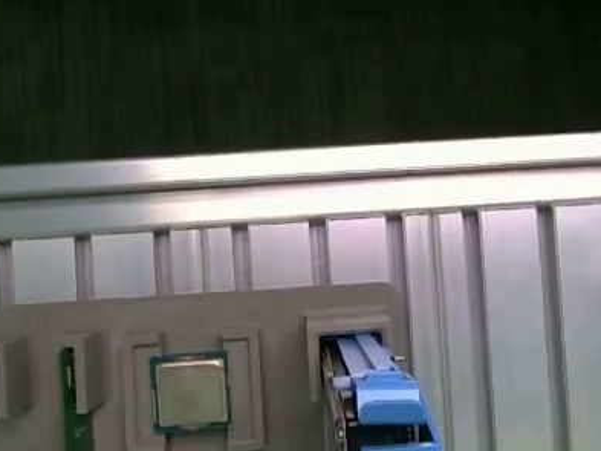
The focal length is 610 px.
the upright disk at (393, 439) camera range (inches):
6.0
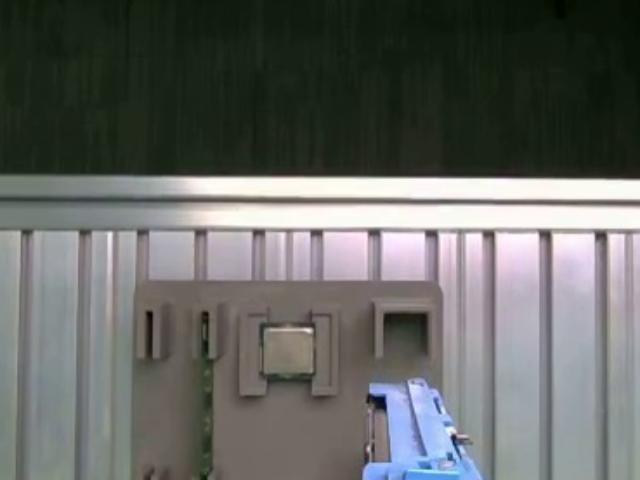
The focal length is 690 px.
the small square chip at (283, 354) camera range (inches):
17.8
